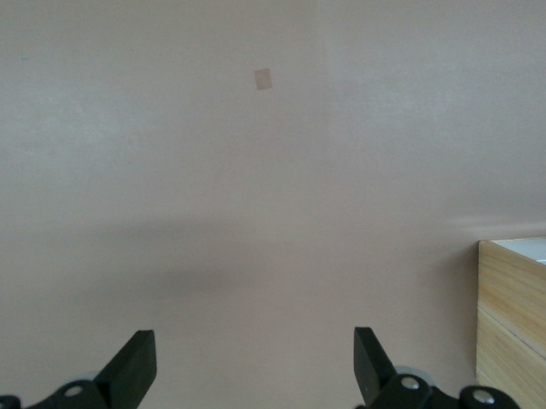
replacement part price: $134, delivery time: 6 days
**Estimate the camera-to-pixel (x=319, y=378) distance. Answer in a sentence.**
The range from the camera to pixel (x=319, y=378) is 596 mm.

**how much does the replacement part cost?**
$134

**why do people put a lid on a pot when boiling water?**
it traps the heat so the water boils faster.

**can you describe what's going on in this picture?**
it's a mostly empty view of a plain, pale beige-grey surface with a small tan square mark near the top. two black gripper fingers poke in from the bottom edge. on the right there's part of a light wood-grain object with a pale top.

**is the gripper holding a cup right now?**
no, it isn't holding anything

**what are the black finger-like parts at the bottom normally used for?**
gripping and picking things up

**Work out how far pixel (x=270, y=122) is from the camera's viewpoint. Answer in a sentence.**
The distance between the lens and pixel (x=270, y=122) is 527 mm.

